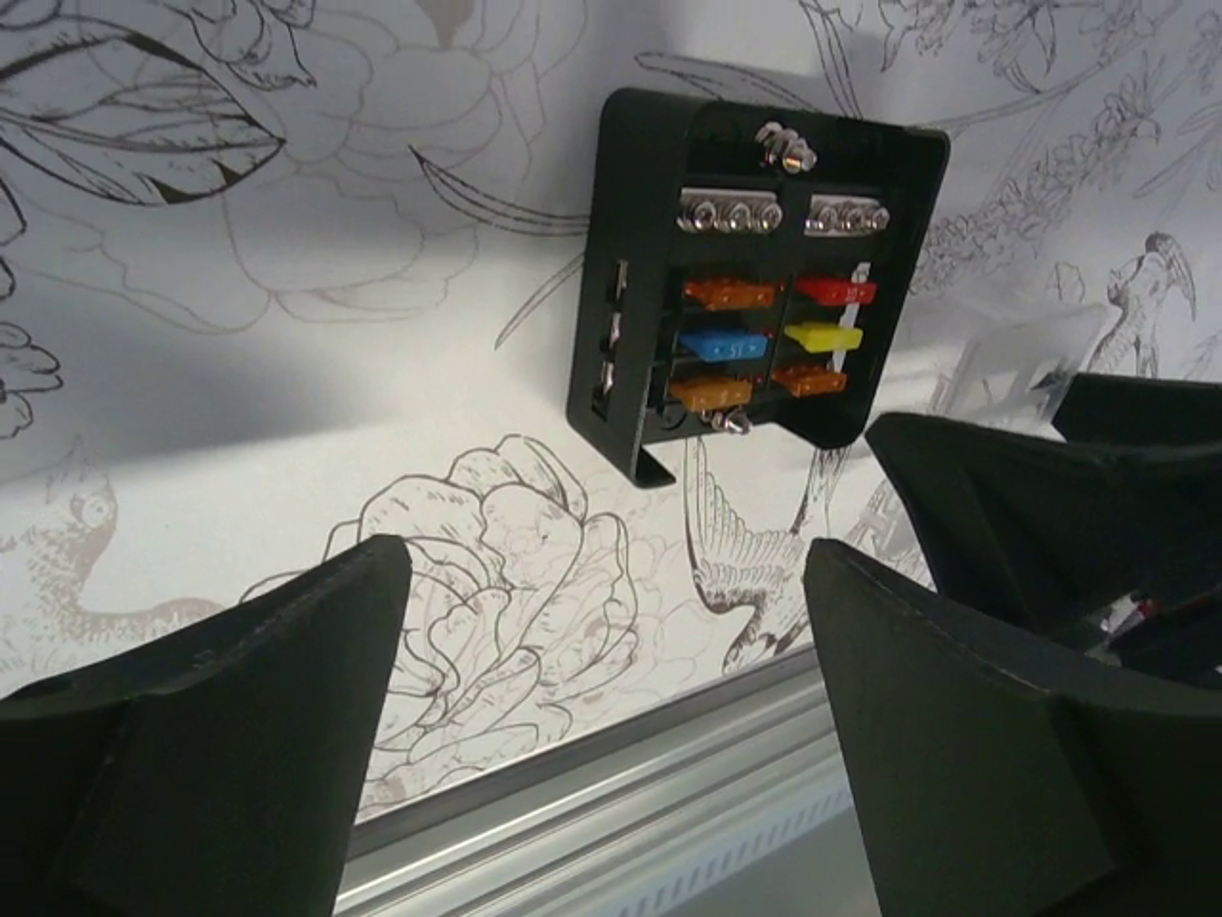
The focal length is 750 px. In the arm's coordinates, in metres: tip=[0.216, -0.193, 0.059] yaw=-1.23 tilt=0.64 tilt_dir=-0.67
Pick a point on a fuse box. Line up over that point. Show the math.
Fuse box: pixel (757, 230)
Where the gripper would land: (469, 435)
Error right in the image: about 0.064 m
Error up in the image: about 0.048 m
Image right, in the arm's axes = (cos(yaw), sin(yaw)) = (cos(-1.23), sin(-1.23)) = (0.334, -0.942)
Image up, in the arm's axes = (-sin(yaw), cos(yaw)) = (0.942, 0.334)
Move = error right * image right + error up * image up = 0.064 * (0.334, -0.942) + 0.048 * (0.942, 0.334) = (0.067, -0.044) m
New position = tip + move = (0.216, -0.193) + (0.067, -0.044) = (0.283, -0.237) m
Length of the move = sqrt(0.067^2 + (-0.044)^2) = 0.080 m
Lined up to begin with (within 0.02 m)? 0.080 >= 0.02, so no
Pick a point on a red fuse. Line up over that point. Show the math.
Red fuse: pixel (829, 291)
Where the gripper would land: (469, 435)
Error right in the image: about 0.087 m
Error up in the image: about 0.032 m
Image right, in the arm's axes = (cos(yaw), sin(yaw)) = (cos(-1.23), sin(-1.23)) = (0.334, -0.942)
Image up, in the arm's axes = (-sin(yaw), cos(yaw)) = (0.942, 0.334)
Move = error right * image right + error up * image up = 0.087 * (0.334, -0.942) + 0.032 * (0.942, 0.334) = (0.059, -0.071) m
New position = tip + move = (0.216, -0.193) + (0.059, -0.071) = (0.275, -0.264) m
Length of the move = sqrt(0.059^2 + (-0.071)^2) = 0.092 m
Lined up to begin with (within 0.02 m)? 0.092 >= 0.02, so no
